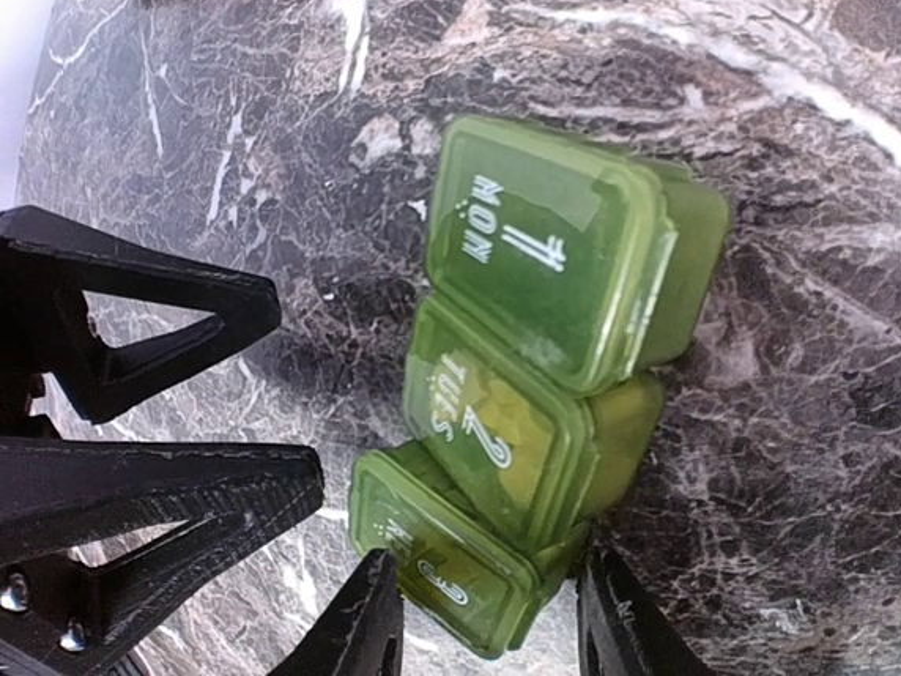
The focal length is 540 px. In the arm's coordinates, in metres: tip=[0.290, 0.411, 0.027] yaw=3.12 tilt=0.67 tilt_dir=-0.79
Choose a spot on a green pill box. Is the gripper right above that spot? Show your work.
Green pill box: pixel (578, 249)
Spot straight below the gripper: (491, 572)
Error right in the image ≈ 0.024 m
Error up in the image ≈ 0.058 m
Image right, in the arm's axes = (cos(yaw), sin(yaw)) = (cos(3.12), sin(3.12)) = (-1.000, 0.022)
Image up, in the arm's axes = (-sin(yaw), cos(yaw)) = (-0.022, -1.000)
Move = error right × image right + error up × image up = 0.024 × (-1.000, 0.022) + 0.058 × (-0.022, -1.000) = (-0.025, -0.057) m
New position = tip + move = (0.290, 0.411) + (-0.025, -0.057) = (0.265, 0.354) m
Length of the move = √((-0.025)² + (-0.057)²) = 0.062 m
Lined up (within 0.02 m)? 0.062 ≥ 0.02, so no
